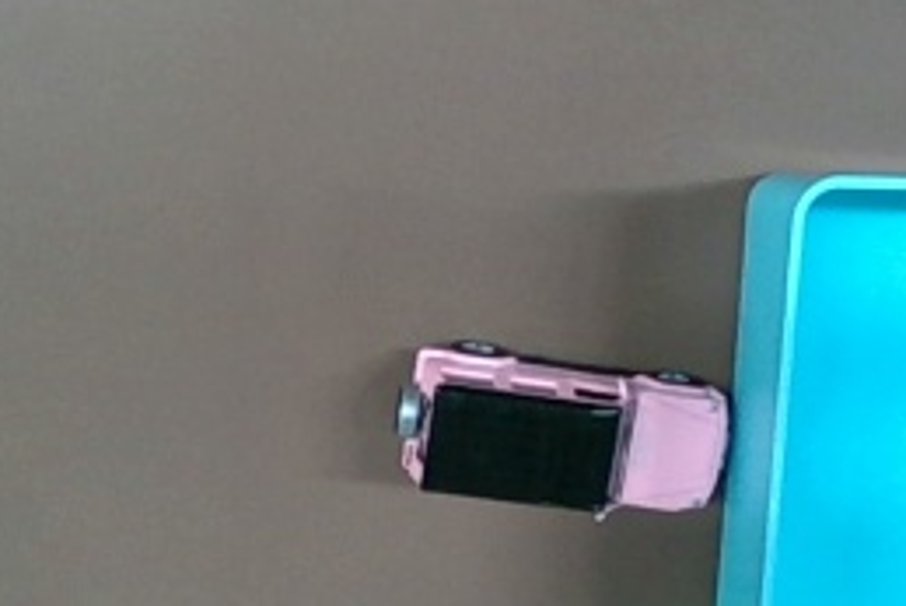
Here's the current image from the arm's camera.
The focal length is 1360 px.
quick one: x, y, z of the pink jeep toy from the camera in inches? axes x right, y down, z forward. (0.2, 1.3, 20.0)
